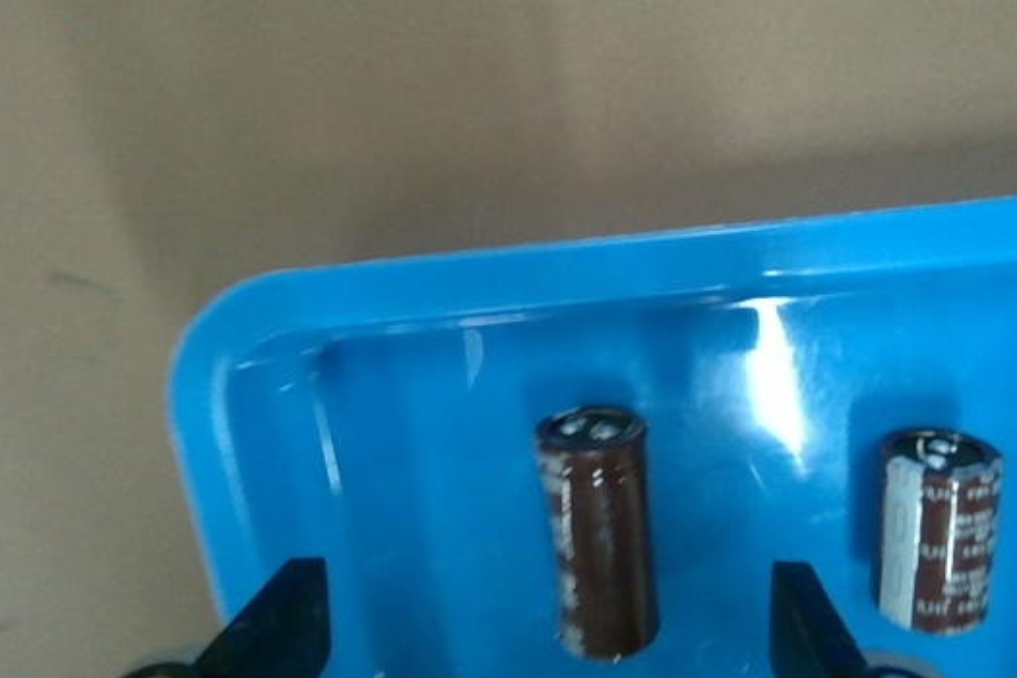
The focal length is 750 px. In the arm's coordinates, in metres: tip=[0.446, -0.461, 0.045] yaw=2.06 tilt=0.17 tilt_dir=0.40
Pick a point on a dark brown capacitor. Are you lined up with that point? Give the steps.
Dark brown capacitor: at (593, 456)
Going straight down, the gripper lands at: (557, 541)
Error right in the image ~ 0.009 m
Error up in the image ~ 0.023 m
Image right, in the arm's axes = (cos(yaw), sin(yaw)) = (cos(2.06), sin(2.06)) = (-0.470, 0.883)
Image up, in the arm's axes = (-sin(yaw), cos(yaw)) = (-0.883, -0.470)
Move = error right * image right + error up * image up = 0.009 * (-0.470, 0.883) + 0.023 * (-0.883, -0.470) = (-0.025, -0.003) m
Goal = tip + move = (0.446, -0.461) + (-0.025, -0.003) = (0.421, -0.464) m
Length of the move = sqrt((-0.025)**2 + (-0.003)**2) = 0.025 m
Lined up (within 0.02 m)? 0.025 >= 0.02, so no
